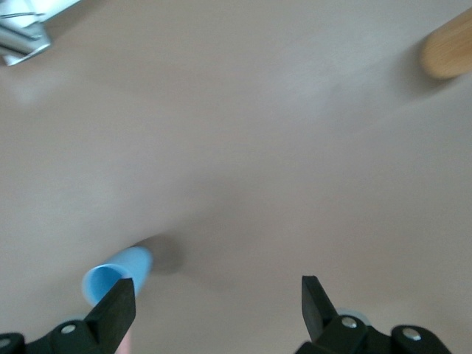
Which way should the end effector shift to line up with the blue cup, left or right?
Answer: left
Is the blue cup beyond where the jaws end up after a 19 cm advance along their pointing direction?
Answer: yes
